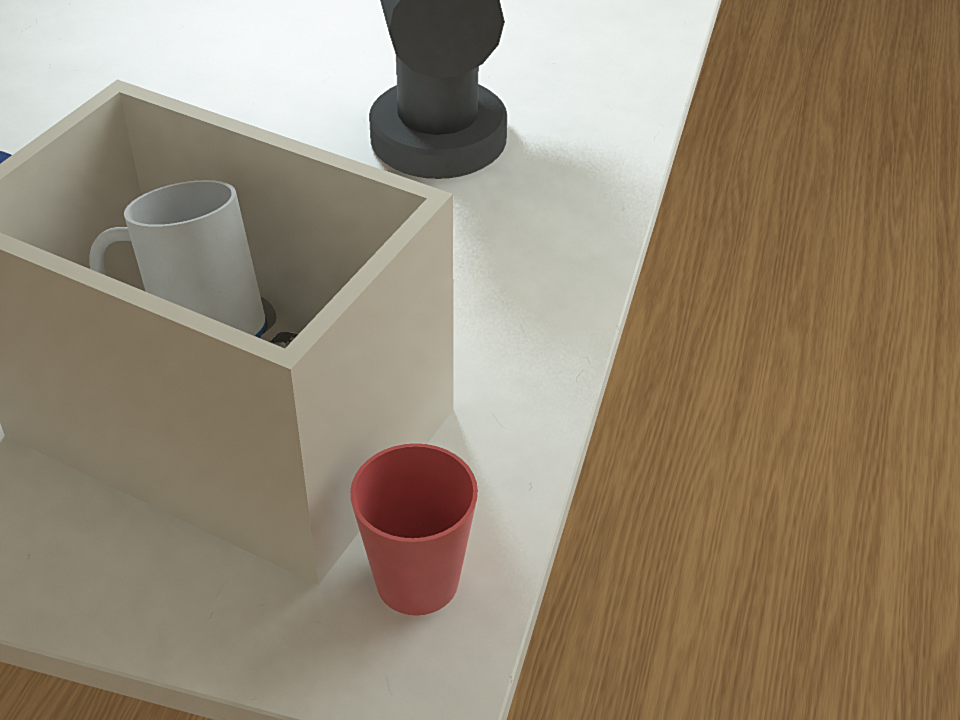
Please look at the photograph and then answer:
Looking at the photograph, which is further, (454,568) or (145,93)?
(145,93)

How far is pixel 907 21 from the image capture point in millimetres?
2953

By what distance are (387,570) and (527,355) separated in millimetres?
293

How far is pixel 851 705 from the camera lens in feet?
5.542

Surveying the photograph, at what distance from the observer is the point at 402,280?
0.878m

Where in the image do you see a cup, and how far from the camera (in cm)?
(415, 508), 92.8 cm

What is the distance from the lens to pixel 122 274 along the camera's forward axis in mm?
1074

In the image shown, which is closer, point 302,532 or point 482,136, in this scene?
point 302,532

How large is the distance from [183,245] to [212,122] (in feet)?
0.400

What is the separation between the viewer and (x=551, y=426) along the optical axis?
1045 mm

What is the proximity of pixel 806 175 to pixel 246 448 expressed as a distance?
1891mm

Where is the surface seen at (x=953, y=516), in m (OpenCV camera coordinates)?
(0.705, 0.233, 1.918)

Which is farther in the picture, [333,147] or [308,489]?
[333,147]

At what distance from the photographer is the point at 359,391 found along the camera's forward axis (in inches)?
34.58

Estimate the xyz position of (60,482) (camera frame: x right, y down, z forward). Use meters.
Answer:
(-0.325, 0.095, 0.997)

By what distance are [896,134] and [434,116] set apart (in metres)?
1.648

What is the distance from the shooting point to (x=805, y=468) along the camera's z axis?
198.2 cm

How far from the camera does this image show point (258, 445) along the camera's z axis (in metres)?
0.851
